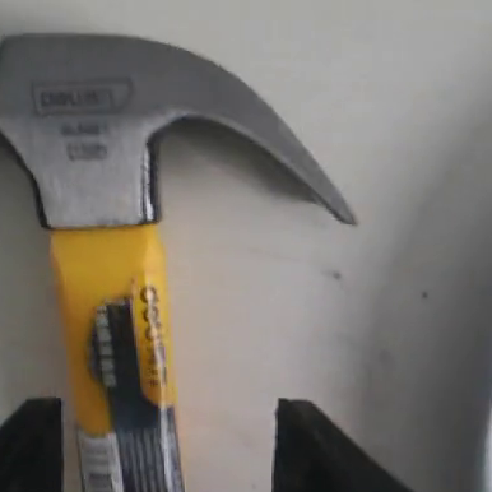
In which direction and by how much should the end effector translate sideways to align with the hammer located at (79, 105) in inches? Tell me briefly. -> 0.8in left to line up with the hammer located at (79, 105).
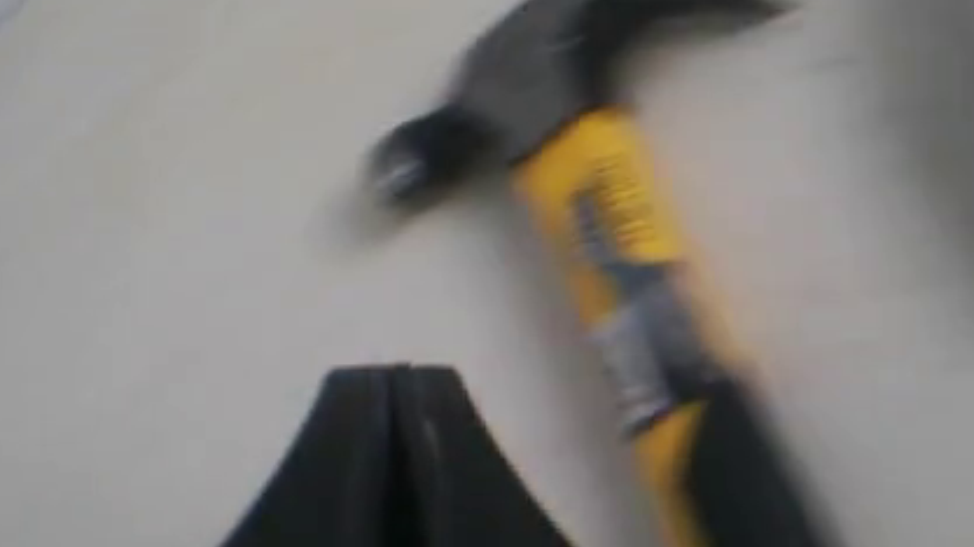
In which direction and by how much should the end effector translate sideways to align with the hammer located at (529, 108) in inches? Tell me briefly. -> 1.2in right to line up with the hammer located at (529, 108).
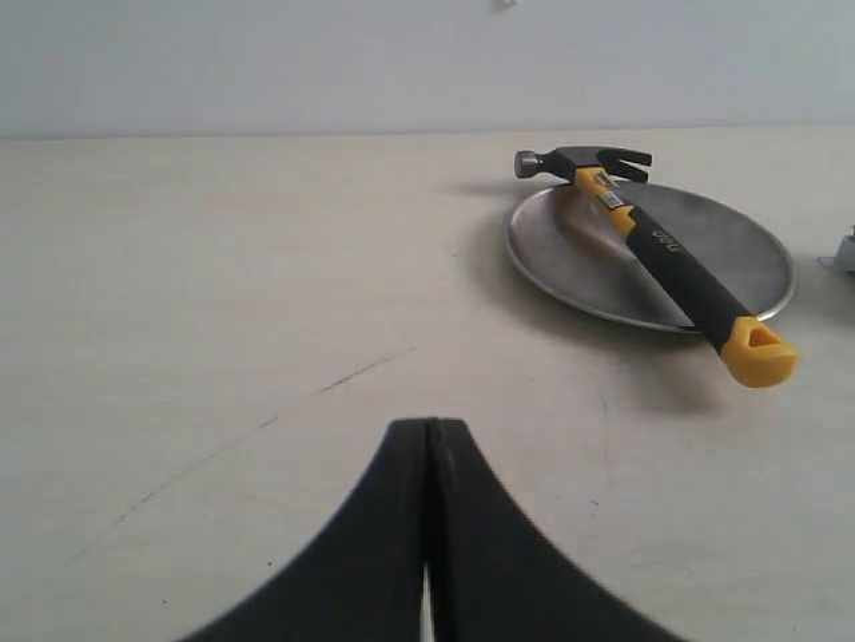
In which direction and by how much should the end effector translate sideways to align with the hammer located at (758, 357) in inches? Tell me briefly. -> 6.7in right to line up with the hammer located at (758, 357).
